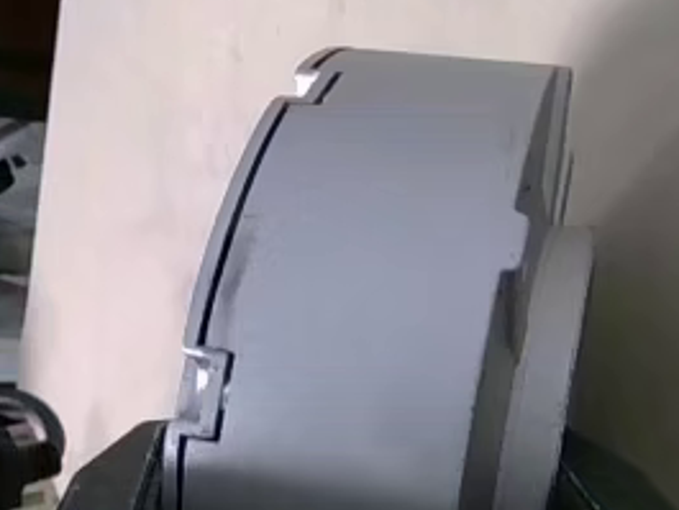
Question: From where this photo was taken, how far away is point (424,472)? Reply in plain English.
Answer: 7.9 cm or so.

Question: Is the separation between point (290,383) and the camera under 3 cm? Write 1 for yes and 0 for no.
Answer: 0

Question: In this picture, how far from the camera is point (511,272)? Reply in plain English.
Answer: Roughly 8.3 cm.

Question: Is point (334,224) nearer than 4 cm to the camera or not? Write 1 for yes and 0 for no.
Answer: 0

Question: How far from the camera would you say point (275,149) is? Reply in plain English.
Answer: It's about 9.4 cm away.

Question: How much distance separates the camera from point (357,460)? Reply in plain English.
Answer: It's roughly 8.1 cm from the lens.

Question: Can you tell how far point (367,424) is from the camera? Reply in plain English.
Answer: Approximately 8.1 cm.

